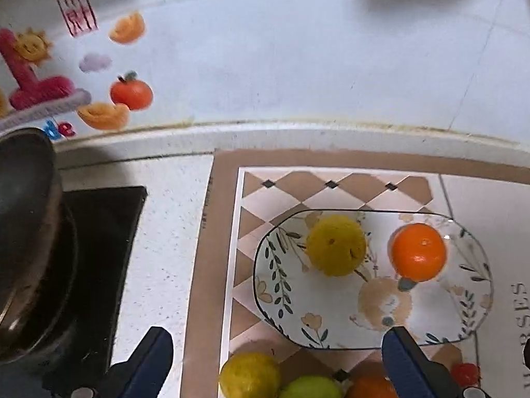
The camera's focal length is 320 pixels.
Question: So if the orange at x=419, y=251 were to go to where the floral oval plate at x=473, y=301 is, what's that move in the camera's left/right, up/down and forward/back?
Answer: 3.3 inches to the right; 2.3 inches down; 0.4 inches forward

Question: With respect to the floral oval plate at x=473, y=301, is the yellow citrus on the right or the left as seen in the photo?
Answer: Left

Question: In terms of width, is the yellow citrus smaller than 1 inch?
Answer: No

